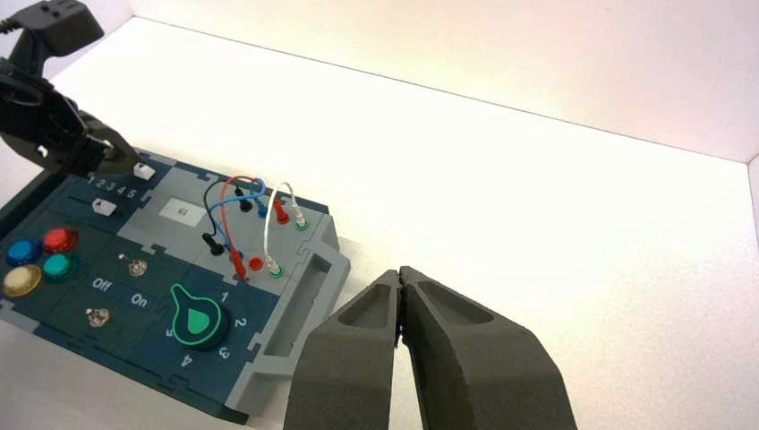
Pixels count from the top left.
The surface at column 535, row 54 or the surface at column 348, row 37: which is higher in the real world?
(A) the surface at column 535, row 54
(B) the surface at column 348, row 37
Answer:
(A)
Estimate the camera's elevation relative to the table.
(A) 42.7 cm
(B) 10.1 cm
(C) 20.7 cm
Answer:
(A)
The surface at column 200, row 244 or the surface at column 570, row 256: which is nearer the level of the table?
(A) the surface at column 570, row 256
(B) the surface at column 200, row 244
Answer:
(A)
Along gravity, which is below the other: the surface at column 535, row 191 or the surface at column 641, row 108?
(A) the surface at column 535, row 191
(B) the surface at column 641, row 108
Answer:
(A)
